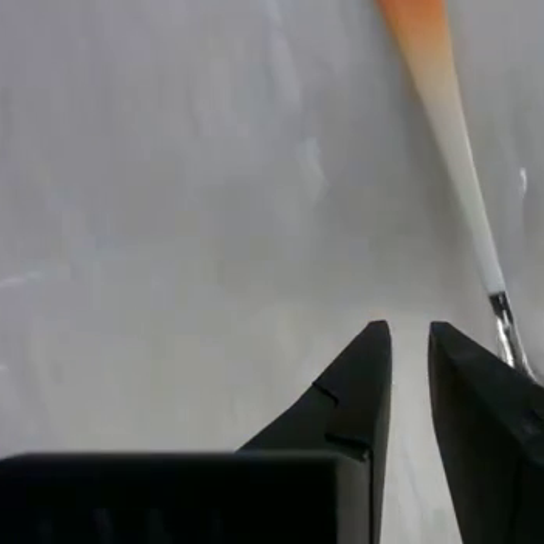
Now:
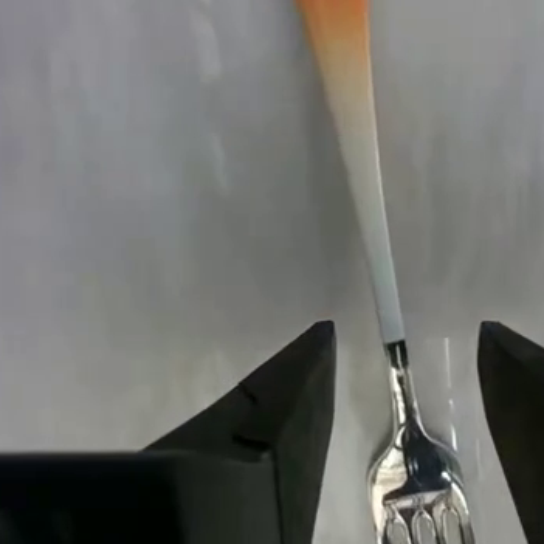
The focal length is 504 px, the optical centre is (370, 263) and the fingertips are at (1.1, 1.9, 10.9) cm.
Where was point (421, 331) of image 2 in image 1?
[522, 283]
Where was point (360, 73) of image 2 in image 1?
[449, 78]
